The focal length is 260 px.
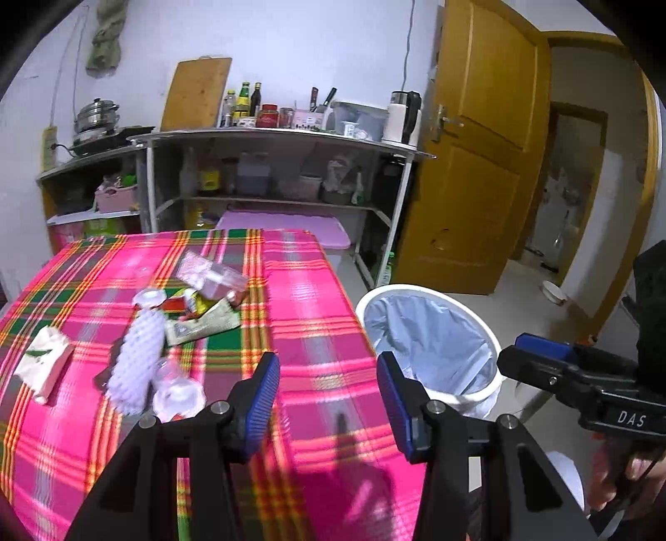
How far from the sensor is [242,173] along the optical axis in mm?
1049

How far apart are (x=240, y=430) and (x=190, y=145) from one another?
50.60 inches

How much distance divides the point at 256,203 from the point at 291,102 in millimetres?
559

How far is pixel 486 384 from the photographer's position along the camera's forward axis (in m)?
0.286

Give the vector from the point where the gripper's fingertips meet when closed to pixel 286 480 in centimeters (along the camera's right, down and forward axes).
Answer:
(-3.0, 9.5, 0.8)

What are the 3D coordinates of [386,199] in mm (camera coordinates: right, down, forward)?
(275, -442, 1168)

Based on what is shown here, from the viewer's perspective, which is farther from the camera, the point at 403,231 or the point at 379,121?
the point at 403,231

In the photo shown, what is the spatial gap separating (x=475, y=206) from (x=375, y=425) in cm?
131.5

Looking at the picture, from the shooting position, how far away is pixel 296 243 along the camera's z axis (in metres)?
0.457

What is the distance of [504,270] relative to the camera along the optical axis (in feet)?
6.501

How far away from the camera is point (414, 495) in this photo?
135mm

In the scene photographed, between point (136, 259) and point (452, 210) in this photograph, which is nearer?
point (136, 259)

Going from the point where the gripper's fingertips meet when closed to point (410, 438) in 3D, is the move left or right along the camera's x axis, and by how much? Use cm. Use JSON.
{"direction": "right", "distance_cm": 2.5}

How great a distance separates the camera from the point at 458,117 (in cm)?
86.1

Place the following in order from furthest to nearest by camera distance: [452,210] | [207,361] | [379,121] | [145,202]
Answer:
[452,210] > [379,121] > [145,202] > [207,361]

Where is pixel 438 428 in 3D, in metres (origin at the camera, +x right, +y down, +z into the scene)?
(0.033, 0.042, 0.066)

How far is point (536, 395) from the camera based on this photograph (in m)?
0.714

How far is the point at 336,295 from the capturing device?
338 millimetres

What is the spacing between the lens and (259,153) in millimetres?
1037

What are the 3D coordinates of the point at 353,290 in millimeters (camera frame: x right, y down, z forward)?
(116, -2, 1303)

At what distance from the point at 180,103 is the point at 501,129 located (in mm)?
1622

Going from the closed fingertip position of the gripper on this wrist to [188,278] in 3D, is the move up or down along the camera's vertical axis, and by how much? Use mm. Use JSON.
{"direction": "up", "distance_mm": 49}

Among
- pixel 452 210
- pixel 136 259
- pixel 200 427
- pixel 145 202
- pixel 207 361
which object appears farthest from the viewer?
pixel 452 210

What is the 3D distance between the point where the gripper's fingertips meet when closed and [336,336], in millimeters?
143

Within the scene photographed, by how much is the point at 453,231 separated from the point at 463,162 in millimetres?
372

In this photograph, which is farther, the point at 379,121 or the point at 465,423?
the point at 379,121

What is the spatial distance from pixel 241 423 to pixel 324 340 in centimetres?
19.6
